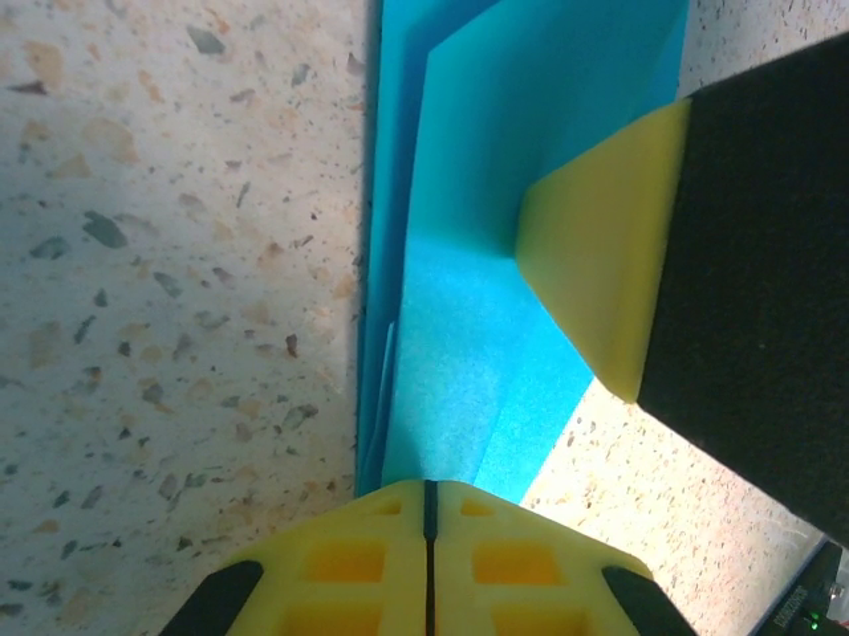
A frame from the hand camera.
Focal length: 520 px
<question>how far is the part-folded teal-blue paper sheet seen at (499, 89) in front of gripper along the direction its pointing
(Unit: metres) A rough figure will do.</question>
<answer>approximately 0.03 metres</answer>
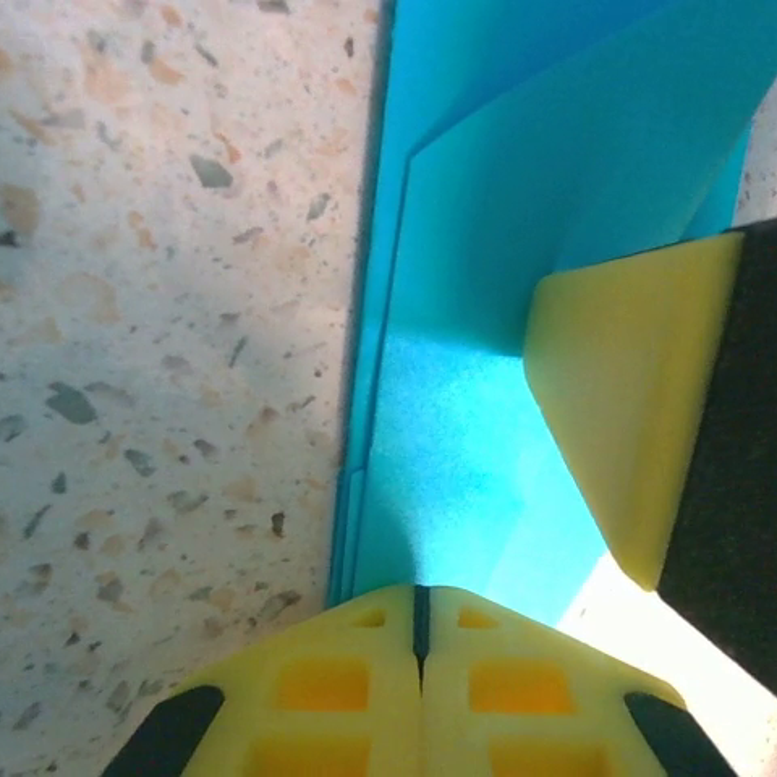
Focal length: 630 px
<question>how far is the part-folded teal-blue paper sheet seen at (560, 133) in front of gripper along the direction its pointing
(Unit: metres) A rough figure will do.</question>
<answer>approximately 0.03 metres</answer>
